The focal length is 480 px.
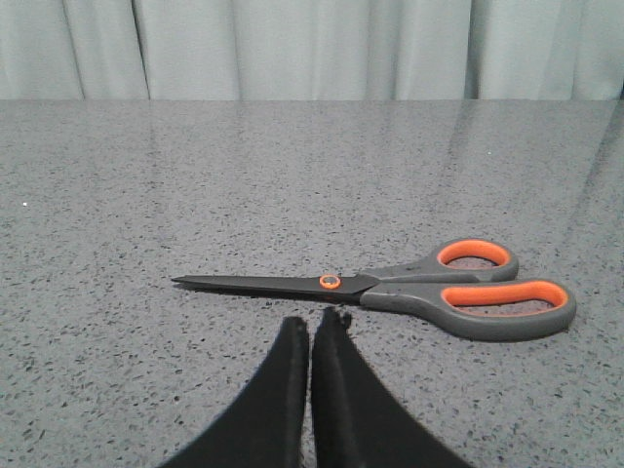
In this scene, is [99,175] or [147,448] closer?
[147,448]

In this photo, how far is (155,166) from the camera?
0.395 meters

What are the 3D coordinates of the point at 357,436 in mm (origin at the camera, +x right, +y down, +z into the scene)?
(6, 31, 68)

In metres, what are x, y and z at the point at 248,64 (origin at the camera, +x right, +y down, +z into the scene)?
(-0.078, -0.182, 0.587)

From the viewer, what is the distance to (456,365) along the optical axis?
21.0cm

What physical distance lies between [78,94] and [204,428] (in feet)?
1.592

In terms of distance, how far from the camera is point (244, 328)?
226 mm

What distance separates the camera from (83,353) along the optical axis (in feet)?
0.682

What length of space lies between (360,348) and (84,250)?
6.73 inches

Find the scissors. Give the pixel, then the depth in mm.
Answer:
[409, 291], 239 mm

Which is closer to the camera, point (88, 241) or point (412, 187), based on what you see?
point (88, 241)

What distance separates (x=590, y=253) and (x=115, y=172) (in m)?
0.341

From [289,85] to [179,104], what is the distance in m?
0.134

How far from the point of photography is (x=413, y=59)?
593 millimetres

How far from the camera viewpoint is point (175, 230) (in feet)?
0.996

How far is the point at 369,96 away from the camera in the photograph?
62.5 centimetres

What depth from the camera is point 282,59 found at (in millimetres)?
580

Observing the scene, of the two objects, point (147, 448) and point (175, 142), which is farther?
point (175, 142)
